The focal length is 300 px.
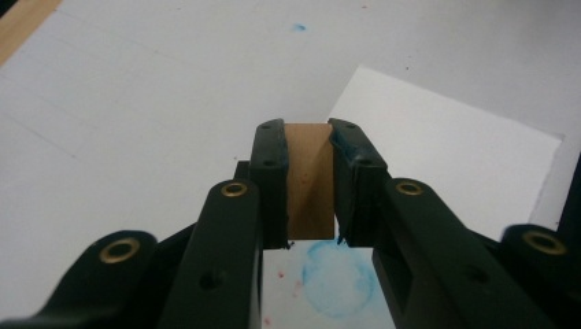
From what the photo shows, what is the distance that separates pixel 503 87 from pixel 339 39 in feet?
0.430

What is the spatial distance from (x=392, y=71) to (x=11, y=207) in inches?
13.05

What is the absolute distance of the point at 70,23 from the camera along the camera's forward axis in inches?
12.35

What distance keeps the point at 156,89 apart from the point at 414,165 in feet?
0.737

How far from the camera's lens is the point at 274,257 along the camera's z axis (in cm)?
20.1

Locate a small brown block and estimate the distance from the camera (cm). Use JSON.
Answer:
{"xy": [310, 180], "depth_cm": 10.2}

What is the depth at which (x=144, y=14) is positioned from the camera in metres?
0.302

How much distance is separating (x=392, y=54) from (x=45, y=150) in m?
0.310

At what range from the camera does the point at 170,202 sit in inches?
8.90

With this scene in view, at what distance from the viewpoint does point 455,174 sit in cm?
20.1

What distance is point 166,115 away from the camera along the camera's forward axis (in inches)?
10.00

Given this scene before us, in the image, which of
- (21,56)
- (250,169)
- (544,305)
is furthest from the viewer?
(21,56)

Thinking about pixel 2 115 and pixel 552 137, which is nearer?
pixel 552 137

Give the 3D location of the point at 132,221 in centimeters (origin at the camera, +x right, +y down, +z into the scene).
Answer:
(-12.1, 4.3, 22.5)

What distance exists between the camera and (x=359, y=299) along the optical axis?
0.185m

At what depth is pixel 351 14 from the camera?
0.261 m

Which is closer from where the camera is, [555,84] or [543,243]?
[543,243]

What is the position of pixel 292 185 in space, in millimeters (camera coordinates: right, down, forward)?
(1, 7, 101)
